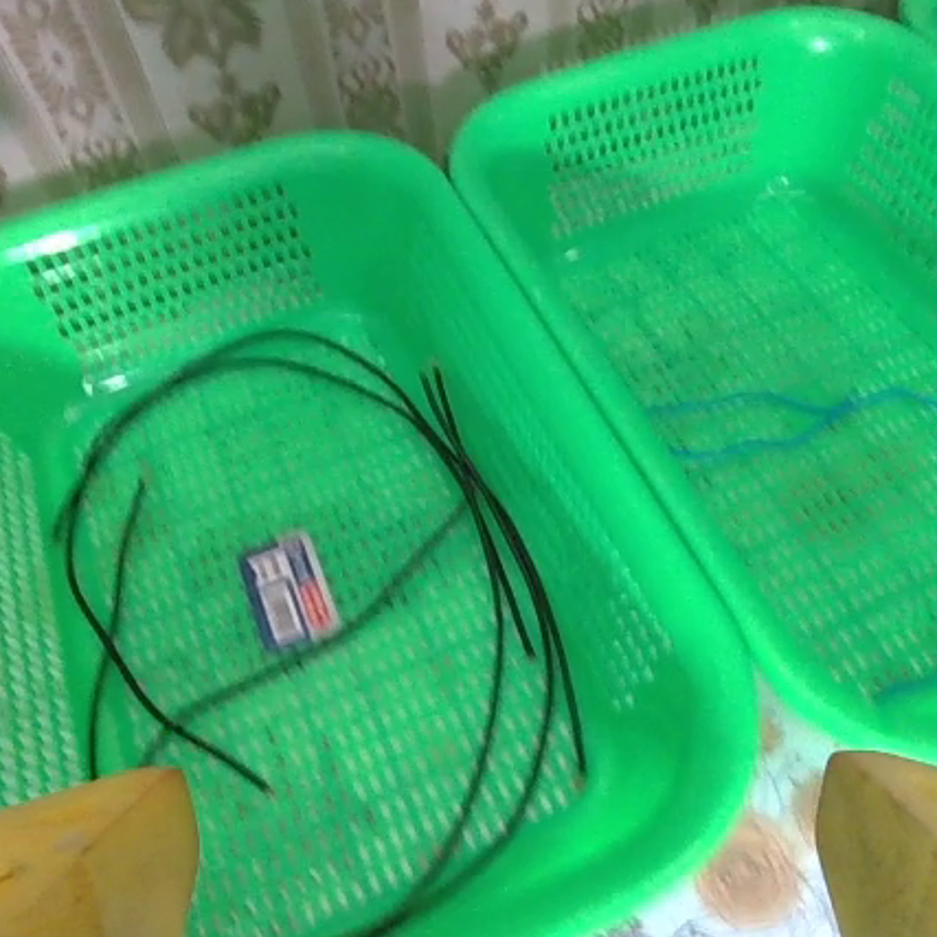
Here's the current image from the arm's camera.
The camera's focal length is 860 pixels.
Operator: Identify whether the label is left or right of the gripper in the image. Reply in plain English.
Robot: Easy: left.
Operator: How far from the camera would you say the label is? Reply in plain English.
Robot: Roughly 39.4 cm from the viewpoint.
